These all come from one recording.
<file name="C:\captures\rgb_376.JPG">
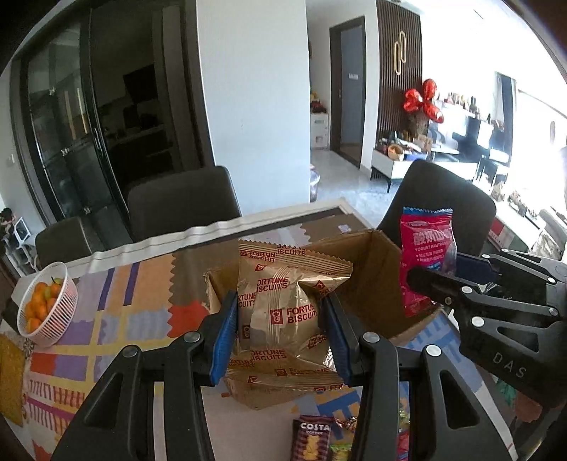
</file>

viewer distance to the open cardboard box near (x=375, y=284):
0.308m
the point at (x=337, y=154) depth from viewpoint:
3.140m
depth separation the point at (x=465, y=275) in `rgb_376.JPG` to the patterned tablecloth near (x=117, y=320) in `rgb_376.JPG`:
0.228m
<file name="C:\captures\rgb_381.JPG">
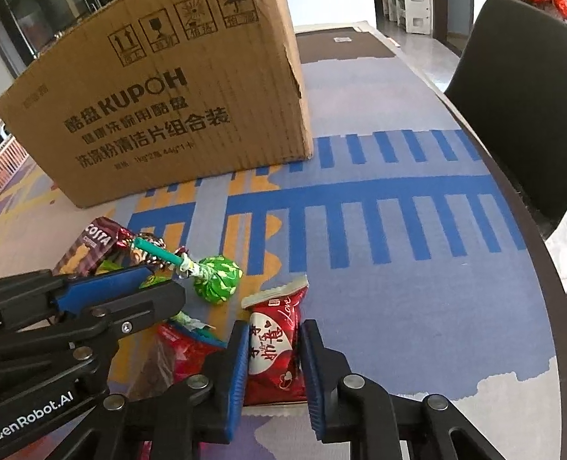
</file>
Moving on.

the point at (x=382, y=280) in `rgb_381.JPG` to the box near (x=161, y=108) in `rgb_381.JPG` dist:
0.164m
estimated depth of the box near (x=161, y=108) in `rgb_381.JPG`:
0.153m
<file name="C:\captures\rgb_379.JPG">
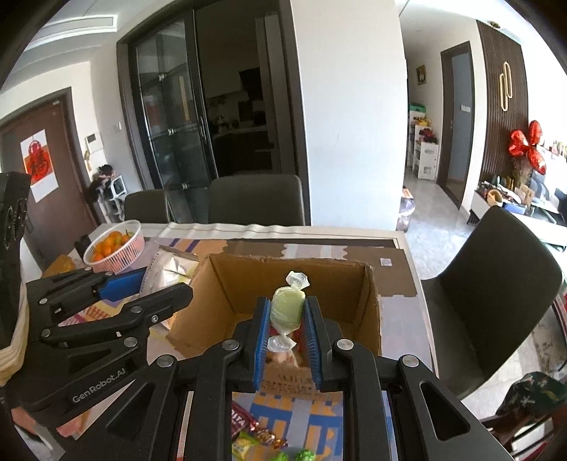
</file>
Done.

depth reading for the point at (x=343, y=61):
0.837m
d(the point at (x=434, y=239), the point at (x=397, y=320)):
1.750m
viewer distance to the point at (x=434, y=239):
1.668m
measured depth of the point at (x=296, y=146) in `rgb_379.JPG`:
1.231m
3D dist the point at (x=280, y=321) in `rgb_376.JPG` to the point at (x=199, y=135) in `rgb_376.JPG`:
1.232m
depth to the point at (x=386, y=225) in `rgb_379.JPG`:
1.376m
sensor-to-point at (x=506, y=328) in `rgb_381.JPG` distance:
0.105m
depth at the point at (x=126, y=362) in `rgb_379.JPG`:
0.065m
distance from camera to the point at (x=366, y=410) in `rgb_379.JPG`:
0.045m
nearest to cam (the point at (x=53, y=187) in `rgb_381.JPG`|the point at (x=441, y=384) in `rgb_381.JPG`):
the point at (x=441, y=384) in `rgb_381.JPG`
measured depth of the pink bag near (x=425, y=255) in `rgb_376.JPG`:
0.117m
